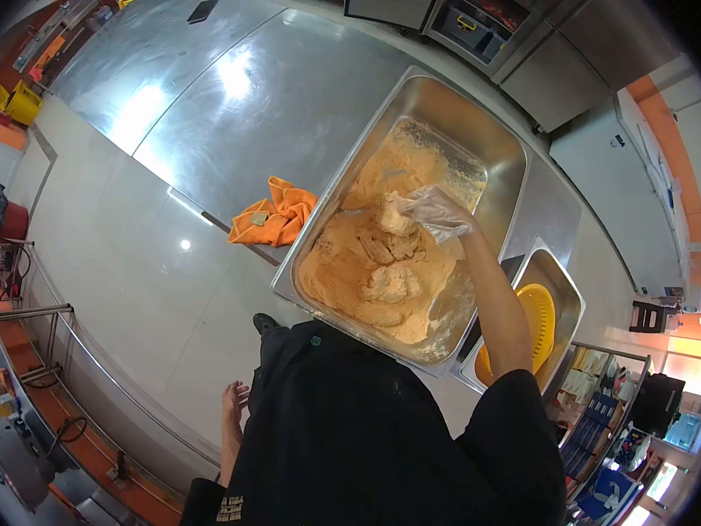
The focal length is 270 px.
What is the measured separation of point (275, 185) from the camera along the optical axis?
528mm

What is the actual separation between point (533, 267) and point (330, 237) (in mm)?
447

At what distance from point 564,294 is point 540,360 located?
0.545 feet

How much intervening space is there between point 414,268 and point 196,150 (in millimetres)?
573

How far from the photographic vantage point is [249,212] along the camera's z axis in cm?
51.8

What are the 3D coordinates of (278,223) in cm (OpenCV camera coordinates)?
(-14.1, -7.9, 51.4)

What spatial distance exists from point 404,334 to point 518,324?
256mm

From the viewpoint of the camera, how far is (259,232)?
509mm

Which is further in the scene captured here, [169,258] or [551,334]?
[169,258]

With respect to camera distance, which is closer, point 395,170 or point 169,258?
point 395,170

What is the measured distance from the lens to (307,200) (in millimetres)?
527

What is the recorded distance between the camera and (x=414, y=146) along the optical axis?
578 mm

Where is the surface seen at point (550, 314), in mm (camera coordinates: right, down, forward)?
(458, 110, 479)

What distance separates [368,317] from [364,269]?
96mm

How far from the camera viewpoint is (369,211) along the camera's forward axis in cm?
56.6

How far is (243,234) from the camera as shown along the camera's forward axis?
0.517 m

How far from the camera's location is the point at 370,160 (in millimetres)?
553

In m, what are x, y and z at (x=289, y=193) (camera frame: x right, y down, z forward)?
(-0.120, -0.139, 0.515)

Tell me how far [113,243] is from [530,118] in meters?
3.023

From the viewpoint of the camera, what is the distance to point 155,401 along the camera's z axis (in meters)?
1.177
